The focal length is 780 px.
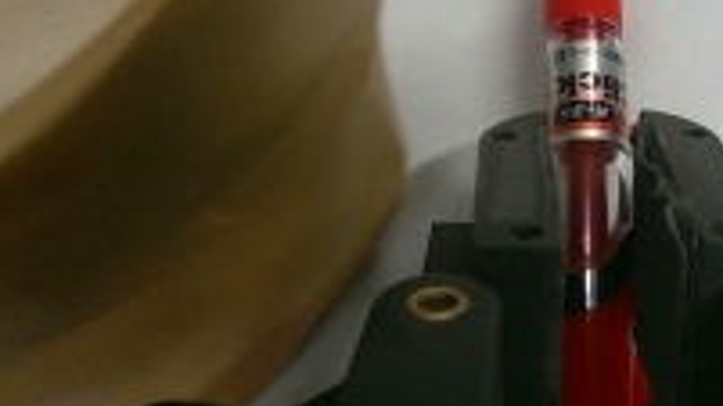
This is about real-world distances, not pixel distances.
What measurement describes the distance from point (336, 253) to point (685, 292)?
0.143 feet

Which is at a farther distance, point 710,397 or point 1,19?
point 1,19

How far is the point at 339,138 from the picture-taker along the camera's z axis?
0.262 ft

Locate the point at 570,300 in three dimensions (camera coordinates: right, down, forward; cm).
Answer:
(2.4, 1.1, 8.9)

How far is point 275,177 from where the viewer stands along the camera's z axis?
0.219 ft

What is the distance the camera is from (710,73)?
0.121m

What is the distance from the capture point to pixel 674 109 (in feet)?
0.391

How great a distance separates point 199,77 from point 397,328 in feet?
0.099

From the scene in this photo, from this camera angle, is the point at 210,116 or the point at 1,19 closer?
the point at 210,116

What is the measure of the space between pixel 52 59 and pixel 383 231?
5.5 cm

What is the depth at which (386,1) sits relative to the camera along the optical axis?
0.131 metres

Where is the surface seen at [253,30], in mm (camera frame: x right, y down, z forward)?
(-6, -10, 48)

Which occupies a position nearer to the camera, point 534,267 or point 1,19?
point 534,267

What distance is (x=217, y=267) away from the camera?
0.231ft

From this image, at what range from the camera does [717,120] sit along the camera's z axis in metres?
0.118

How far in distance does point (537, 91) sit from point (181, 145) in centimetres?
8.4

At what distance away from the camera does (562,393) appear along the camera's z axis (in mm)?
85

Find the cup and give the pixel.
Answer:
(62, 84)
